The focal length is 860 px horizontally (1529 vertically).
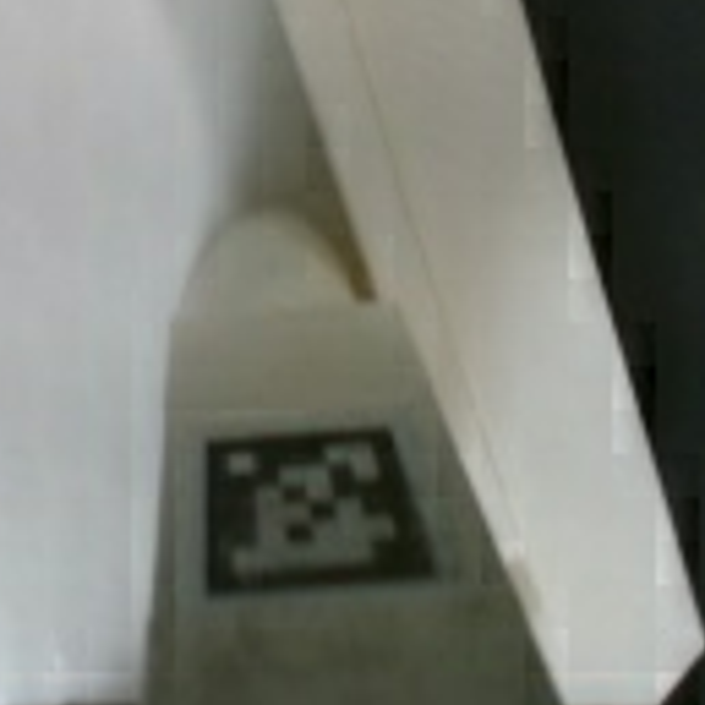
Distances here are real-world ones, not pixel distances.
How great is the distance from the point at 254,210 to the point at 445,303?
3.7 cm

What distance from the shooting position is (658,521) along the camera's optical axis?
13.6 centimetres

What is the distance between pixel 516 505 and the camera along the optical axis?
131mm

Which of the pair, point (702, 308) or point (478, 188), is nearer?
point (478, 188)

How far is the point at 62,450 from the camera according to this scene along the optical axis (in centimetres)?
14.3

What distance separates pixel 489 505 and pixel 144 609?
62mm

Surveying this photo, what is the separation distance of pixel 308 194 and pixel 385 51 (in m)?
0.032

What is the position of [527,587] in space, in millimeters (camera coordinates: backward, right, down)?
(-133, 26, 20)

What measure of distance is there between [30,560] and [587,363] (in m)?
0.093

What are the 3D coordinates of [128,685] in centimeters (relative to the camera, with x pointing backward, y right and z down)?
(-15.3, -4.0, 3.4)

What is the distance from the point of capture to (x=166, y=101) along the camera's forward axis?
0.451 ft

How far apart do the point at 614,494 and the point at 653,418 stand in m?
0.035

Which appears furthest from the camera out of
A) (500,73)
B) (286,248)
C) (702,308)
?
(702,308)

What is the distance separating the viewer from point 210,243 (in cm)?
14.2

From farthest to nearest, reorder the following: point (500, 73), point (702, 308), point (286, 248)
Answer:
point (702, 308)
point (286, 248)
point (500, 73)

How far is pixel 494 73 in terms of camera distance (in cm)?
11.9

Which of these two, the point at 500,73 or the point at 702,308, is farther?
the point at 702,308

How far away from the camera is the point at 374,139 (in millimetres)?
118

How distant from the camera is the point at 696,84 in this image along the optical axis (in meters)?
0.156

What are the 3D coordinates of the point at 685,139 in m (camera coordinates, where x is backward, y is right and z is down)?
(-0.157, 0.058, -0.021)

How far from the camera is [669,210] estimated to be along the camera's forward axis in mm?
158

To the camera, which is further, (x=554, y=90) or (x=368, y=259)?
(x=554, y=90)

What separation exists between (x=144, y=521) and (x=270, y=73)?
0.160ft
